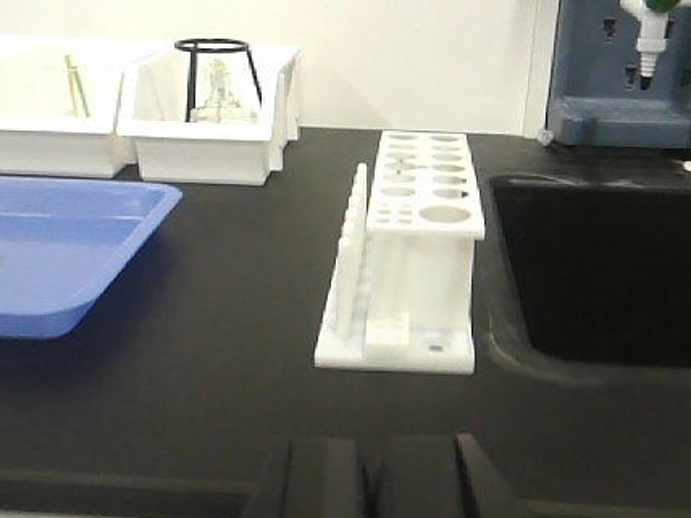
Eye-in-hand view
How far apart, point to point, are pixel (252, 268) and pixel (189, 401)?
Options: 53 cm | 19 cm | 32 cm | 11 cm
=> 19 cm
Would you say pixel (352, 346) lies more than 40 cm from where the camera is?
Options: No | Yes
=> Yes
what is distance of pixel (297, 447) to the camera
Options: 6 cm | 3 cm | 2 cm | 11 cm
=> 11 cm
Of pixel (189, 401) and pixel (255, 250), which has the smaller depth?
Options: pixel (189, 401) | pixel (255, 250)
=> pixel (189, 401)
